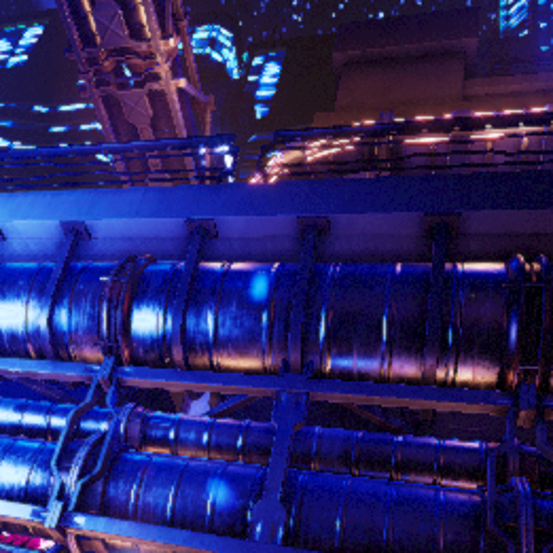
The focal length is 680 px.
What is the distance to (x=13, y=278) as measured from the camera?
31.8 ft

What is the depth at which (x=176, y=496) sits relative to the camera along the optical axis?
7.80 metres

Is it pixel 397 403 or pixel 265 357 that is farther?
pixel 265 357

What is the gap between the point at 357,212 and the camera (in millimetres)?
9161

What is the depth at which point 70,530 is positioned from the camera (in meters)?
7.44

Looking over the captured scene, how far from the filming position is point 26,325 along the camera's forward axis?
30.8 feet

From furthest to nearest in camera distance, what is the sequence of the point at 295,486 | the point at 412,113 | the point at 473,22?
the point at 473,22, the point at 412,113, the point at 295,486

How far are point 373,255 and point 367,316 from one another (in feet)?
4.74

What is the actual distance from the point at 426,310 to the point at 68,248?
4.93 m

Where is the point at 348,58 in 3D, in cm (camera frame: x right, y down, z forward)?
(192, -657, 2370)

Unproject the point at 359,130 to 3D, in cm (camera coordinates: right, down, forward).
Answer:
(103, -195, 1053)

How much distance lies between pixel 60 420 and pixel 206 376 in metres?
2.67

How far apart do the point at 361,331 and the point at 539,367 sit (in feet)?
6.24

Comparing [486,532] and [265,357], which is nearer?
[486,532]

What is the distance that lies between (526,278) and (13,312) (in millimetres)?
6616

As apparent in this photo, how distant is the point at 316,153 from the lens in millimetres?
17891

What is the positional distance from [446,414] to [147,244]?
245 inches

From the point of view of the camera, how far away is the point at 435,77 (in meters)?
22.5

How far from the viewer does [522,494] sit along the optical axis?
24.2 feet

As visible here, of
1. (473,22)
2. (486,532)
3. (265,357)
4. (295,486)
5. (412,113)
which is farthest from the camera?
(473,22)

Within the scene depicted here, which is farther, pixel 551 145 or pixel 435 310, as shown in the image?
pixel 551 145

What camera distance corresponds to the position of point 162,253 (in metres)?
10.3

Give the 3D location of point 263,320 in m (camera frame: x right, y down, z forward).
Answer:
(-0.21, 0.60, 8.75)
